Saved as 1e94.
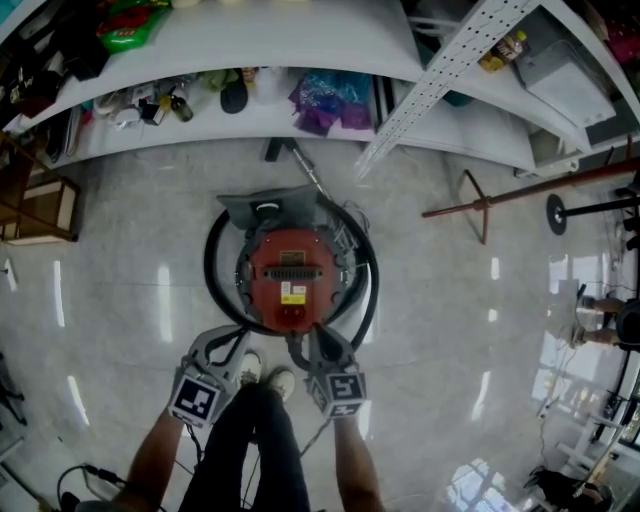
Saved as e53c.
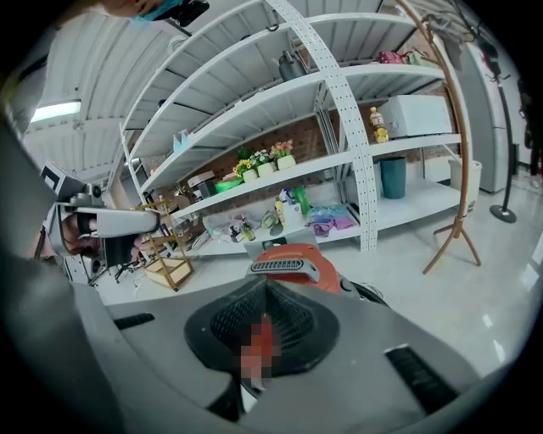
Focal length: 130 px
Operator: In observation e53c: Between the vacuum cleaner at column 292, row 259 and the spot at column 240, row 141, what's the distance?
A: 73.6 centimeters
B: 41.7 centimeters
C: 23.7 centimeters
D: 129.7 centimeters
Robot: D: 129.7 centimeters
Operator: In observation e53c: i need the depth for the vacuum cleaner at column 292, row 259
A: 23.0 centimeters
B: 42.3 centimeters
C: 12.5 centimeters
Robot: A: 23.0 centimeters
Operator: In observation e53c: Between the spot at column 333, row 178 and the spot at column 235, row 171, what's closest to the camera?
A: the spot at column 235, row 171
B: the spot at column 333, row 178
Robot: A: the spot at column 235, row 171
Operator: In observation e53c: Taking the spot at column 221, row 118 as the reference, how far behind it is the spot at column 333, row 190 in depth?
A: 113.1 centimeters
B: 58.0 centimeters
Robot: B: 58.0 centimeters
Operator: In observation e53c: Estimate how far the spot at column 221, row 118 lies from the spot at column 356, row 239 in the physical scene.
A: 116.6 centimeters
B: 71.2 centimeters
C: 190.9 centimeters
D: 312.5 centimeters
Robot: A: 116.6 centimeters
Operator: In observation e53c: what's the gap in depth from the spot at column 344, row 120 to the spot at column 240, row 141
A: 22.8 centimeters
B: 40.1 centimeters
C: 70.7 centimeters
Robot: C: 70.7 centimeters
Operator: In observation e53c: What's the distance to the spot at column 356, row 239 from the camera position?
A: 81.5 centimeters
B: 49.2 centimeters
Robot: A: 81.5 centimeters
